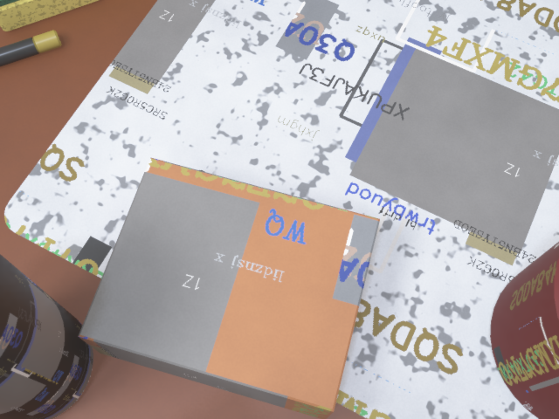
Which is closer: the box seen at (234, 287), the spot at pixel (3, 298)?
The spot at pixel (3, 298).
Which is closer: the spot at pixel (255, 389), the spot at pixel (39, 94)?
The spot at pixel (255, 389).
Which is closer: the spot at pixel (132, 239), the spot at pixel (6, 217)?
The spot at pixel (132, 239).
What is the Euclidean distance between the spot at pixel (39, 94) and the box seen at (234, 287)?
16.7 cm.
